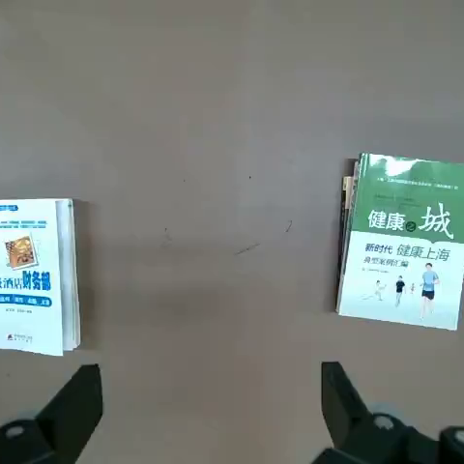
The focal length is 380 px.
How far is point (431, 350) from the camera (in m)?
0.591
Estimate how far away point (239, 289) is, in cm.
59.6
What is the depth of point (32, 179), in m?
0.593
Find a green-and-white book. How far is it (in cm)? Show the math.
Location: (407, 243)
Endpoints: (395, 322), (417, 159)
Apparent span = √((417 − 395)² + (322 − 159)²) = 164 px
Real span ≈ 24.0 cm
Depth = focal length × real span / apparent span = 380 × 24.0 / 164 = 55.6 cm
